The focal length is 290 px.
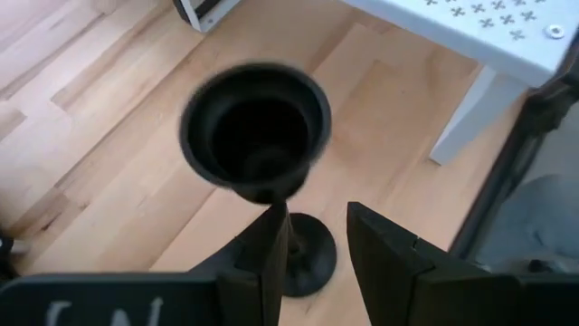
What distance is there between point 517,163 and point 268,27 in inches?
11.73

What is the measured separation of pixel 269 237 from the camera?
0.076 m

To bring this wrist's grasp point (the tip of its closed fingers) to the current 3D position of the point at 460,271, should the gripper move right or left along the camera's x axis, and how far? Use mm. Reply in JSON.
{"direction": "right", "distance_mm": 24}

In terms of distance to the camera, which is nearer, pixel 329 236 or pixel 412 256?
pixel 412 256

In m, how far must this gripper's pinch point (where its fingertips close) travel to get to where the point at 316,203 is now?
0.161

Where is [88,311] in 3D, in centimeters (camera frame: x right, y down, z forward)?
(-2.5, 1.8, 3.5)

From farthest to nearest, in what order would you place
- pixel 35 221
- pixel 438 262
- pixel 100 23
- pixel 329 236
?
pixel 100 23, pixel 35 221, pixel 329 236, pixel 438 262

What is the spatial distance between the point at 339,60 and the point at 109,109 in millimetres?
261

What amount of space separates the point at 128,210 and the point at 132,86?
14.5cm

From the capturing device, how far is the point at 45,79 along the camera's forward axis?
0.344 meters

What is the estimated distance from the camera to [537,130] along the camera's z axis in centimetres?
27.3

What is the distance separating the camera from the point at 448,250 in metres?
0.248

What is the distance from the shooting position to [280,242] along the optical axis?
3.28 inches

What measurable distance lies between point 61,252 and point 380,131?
32.2 centimetres

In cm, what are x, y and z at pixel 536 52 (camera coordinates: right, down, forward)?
(12.7, -5.9, 15.0)

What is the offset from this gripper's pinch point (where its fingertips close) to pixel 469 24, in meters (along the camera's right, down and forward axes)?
(0.088, -0.097, 0.051)

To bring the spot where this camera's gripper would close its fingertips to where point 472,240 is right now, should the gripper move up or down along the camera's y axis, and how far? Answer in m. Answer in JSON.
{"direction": "down", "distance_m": 0.045}

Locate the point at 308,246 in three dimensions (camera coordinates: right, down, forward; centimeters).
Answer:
(1.5, 6.9, 25.2)

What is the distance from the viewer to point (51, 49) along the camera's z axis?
0.360 metres

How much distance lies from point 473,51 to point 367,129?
13.7 cm

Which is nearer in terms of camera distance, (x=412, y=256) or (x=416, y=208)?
(x=412, y=256)

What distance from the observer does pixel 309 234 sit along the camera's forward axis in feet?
0.840

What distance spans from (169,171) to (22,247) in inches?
5.79

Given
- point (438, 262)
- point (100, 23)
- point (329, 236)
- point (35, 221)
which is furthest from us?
point (100, 23)

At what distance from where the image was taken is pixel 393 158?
0.919ft

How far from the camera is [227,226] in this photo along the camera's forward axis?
0.267 metres

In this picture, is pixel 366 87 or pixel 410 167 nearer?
pixel 410 167
